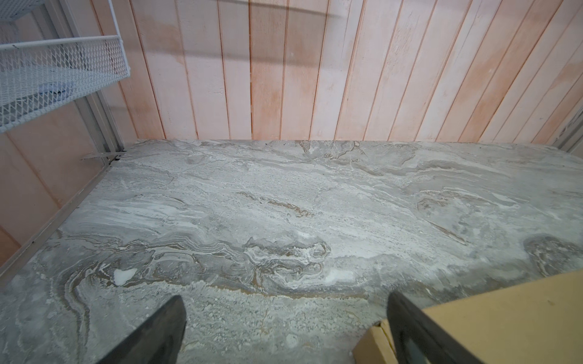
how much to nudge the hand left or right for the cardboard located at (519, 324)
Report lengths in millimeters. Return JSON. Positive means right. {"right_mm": 181}
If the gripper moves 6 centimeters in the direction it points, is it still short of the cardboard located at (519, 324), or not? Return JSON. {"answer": false}
